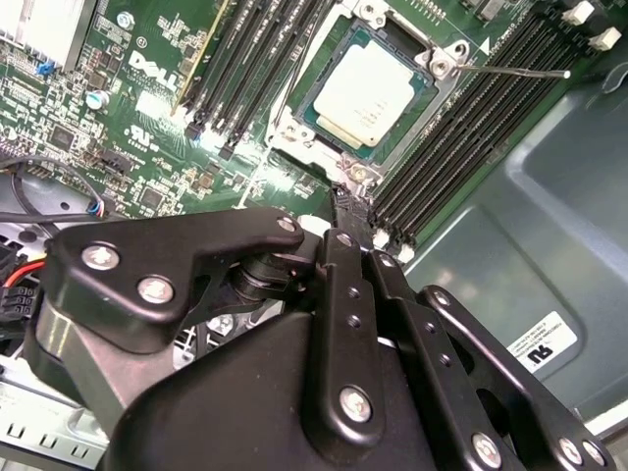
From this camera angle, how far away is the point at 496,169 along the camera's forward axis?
23.1 cm

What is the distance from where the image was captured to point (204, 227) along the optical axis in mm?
96

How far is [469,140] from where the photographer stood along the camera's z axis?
0.723ft

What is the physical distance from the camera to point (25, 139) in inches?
8.75

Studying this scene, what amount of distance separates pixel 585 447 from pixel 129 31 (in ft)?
0.789

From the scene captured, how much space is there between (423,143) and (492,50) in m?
0.057

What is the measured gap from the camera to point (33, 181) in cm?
25.1

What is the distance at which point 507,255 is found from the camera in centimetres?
19.2

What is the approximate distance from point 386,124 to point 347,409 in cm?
17.5

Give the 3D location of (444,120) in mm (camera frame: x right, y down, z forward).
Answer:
(73, -63, 216)

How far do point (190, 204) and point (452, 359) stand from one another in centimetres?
19.5

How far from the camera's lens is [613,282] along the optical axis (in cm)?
14.1

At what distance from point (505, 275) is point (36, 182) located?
287 millimetres

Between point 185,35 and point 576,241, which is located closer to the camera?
point 576,241

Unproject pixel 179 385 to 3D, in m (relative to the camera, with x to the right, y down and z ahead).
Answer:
(-0.021, 0.024, 0.061)

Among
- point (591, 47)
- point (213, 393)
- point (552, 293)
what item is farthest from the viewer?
point (591, 47)

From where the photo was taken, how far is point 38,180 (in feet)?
0.825

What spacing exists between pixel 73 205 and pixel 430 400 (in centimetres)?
26.4

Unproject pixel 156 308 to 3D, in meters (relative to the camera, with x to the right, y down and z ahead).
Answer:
(-0.027, 0.013, 0.067)

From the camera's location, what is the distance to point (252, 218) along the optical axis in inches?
4.40

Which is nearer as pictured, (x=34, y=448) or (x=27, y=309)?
(x=27, y=309)

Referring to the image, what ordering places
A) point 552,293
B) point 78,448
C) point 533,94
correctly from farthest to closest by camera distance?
point 78,448 → point 533,94 → point 552,293

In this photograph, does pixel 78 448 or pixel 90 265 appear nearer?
pixel 90 265
